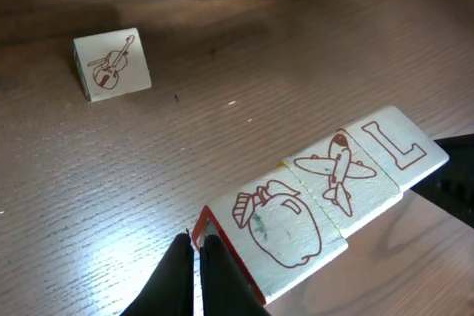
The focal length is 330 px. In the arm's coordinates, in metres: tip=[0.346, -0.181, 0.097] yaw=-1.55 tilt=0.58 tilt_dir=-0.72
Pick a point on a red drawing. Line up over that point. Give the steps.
Red drawing: at (274, 214)
Where the gripper would land: (124, 186)
Gap right in the picture: about 0.019 m
Gap up in the picture: about 0.012 m (measured parallel to the ground, though from here the point appears below the landing spot)
Picture right, in the arm's axes = (cos(yaw), sin(yaw)) = (cos(-1.55), sin(-1.55)) = (0.021, -1.000)
Picture up, in the arm's axes = (-sin(yaw), cos(yaw)) = (1.000, 0.021)
Move = gap right * picture right + gap up * picture up = 0.019 * (0.021, -1.000) + 0.012 * (1.000, 0.021) = (0.012, -0.019) m
New position = tip + move = (0.346, -0.181) + (0.012, -0.019) = (0.358, -0.200) m
Distance to move = sqrt(0.012^2 + (-0.019)^2) = 0.022 m
Already lined up (within 0.02 m)? 0.022 >= 0.02, so no
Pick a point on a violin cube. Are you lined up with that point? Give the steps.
Violin cube: at (108, 52)
Where the gripper would land: (124, 186)
Gap right in the picture: about -0.014 m
Gap up in the picture: about 0.070 m
Picture right, in the arm's axes = (cos(yaw), sin(yaw)) = (cos(-1.55), sin(-1.55)) = (0.021, -1.000)
Picture up, in the arm's axes = (-sin(yaw), cos(yaw)) = (1.000, 0.021)
Move = gap right * picture right + gap up * picture up = -0.014 * (0.021, -1.000) + 0.070 * (1.000, 0.021) = (0.070, 0.015) m
New position = tip + move = (0.346, -0.181) + (0.070, 0.015) = (0.416, -0.166) m
Distance to move = sqrt(0.070^2 + 0.015^2) = 0.072 m
Lined up (within 0.02 m)? 0.072 >= 0.02, so no
